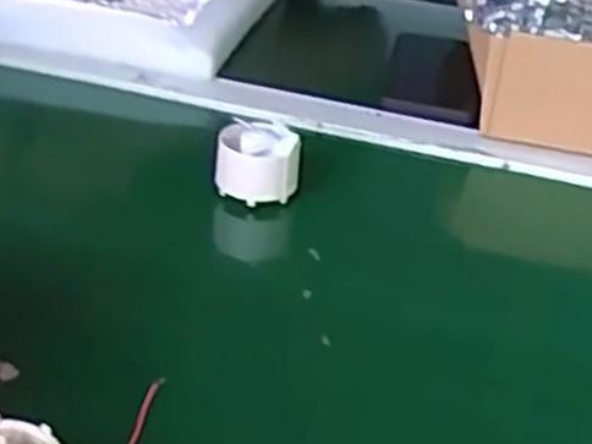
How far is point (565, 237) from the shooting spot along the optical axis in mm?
805

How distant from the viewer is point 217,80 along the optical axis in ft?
2.59

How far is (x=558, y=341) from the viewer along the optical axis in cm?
83.0

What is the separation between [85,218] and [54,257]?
2.35 inches

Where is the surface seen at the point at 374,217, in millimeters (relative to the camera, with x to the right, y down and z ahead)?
(62, -4, 770)

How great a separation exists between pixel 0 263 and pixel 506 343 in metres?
0.60

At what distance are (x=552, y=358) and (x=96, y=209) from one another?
52.4 centimetres

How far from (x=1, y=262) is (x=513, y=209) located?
61.4 centimetres

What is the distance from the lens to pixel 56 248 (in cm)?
108.5

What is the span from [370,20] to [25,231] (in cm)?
47.6

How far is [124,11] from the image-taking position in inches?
30.98

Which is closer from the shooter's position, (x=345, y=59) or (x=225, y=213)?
(x=225, y=213)

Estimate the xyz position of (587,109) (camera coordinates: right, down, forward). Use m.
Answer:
(0.215, -0.082, 0.723)

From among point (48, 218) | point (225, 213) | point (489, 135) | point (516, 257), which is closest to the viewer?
point (225, 213)

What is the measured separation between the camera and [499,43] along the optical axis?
711 millimetres

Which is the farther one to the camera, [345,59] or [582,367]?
[345,59]

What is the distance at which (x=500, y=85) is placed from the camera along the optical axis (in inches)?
28.27

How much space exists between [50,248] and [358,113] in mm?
477

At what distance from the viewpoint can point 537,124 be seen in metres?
0.73

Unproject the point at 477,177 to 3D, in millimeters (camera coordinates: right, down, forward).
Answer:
(145, -35, 778)

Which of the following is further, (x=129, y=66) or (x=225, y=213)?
(x=129, y=66)

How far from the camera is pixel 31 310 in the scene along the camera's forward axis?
115.1 centimetres

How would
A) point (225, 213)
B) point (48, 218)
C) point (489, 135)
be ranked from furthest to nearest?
point (48, 218) → point (489, 135) → point (225, 213)
